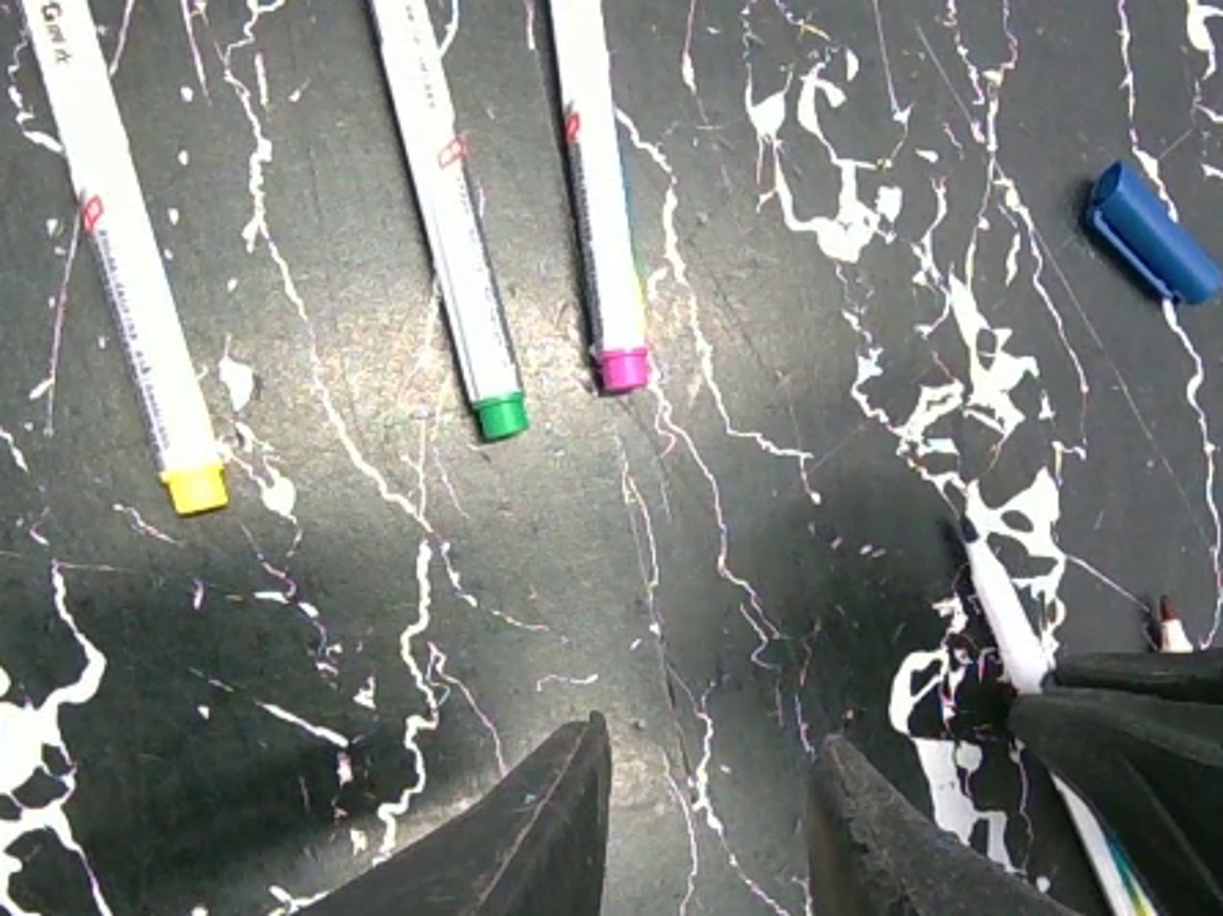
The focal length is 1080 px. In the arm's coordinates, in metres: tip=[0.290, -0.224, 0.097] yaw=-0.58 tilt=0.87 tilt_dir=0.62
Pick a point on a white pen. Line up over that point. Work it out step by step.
White pen: at (56, 6)
Going straight down, the gripper lands at: (554, 677)
Offset right in the picture ≈ -0.086 m
Offset up in the picture ≈ 0.117 m
Picture right, in the arm's axes = (cos(yaw), sin(yaw)) = (cos(-0.58), sin(-0.58)) = (0.836, -0.548)
Picture up, in the arm's axes = (-sin(yaw), cos(yaw)) = (0.548, 0.836)
Move = offset right × picture right + offset up × picture up = -0.086 × (0.836, -0.548) + 0.117 × (0.548, 0.836) = (-0.008, 0.145) m
Goal = tip + move = (0.290, -0.224) + (-0.008, 0.145) = (0.282, -0.079) m
Distance to move = √((-0.008)² + 0.145²) = 0.145 m
Already lined up (within 0.02 m)? 0.145 ≥ 0.02, so no
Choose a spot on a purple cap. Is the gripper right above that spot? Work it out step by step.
Purple cap: at (621, 368)
Going straight down, the gripper lands at: (554, 677)
Offset right in the picture ≈ 0.011 m
Offset up in the picture ≈ 0.063 m
Picture right, in the arm's axes = (cos(yaw), sin(yaw)) = (cos(-0.58), sin(-0.58)) = (0.836, -0.548)
Picture up, in the arm's axes = (-sin(yaw), cos(yaw)) = (0.548, 0.836)
Move = offset right × picture right + offset up × picture up = 0.011 × (0.836, -0.548) + 0.063 × (0.548, 0.836) = (0.044, 0.047) m
Goal = tip + move = (0.290, -0.224) + (0.044, 0.047) = (0.334, -0.177) m
Distance to move = √(0.044² + 0.047²) = 0.064 m
Lined up (within 0.02 m)? 0.064 ≥ 0.02, so no
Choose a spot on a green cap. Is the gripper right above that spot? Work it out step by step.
Green cap: at (500, 415)
Going straight down, the gripper lands at: (554, 677)
Offset right in the picture ≈ -0.013 m
Offset up in the picture ≈ 0.053 m
Picture right, in the arm's axes = (cos(yaw), sin(yaw)) = (cos(-0.58), sin(-0.58)) = (0.836, -0.548)
Picture up, in the arm's axes = (-sin(yaw), cos(yaw)) = (0.548, 0.836)
Move = offset right × picture right + offset up × picture up = -0.013 × (0.836, -0.548) + 0.053 × (0.548, 0.836) = (0.018, 0.051) m
Goal = tip + move = (0.290, -0.224) + (0.018, 0.051) = (0.308, -0.173) m
Distance to move = √(0.018² + 0.051²) = 0.054 m
Lined up (within 0.02 m)? 0.054 ≥ 0.02, so no
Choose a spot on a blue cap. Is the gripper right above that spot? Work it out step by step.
Blue cap: at (1128, 212)
Going straight down, the gripper lands at: (554, 677)
Offset right in the picture ≈ 0.138 m
Offset up in the picture ≈ 0.108 m
Picture right, in the arm's axes = (cos(yaw), sin(yaw)) = (cos(-0.58), sin(-0.58)) = (0.836, -0.548)
Picture up, in the arm's axes = (-sin(yaw), cos(yaw)) = (0.548, 0.836)
Move = offset right × picture right + offset up × picture up = 0.138 × (0.836, -0.548) + 0.108 × (0.548, 0.836) = (0.175, 0.015) m
Goal = tip + move = (0.290, -0.224) + (0.175, 0.015) = (0.465, -0.209) m
Distance to move = √(0.175² + 0.015²) = 0.176 m
Lined up (within 0.02 m)? 0.176 ≥ 0.02, so no
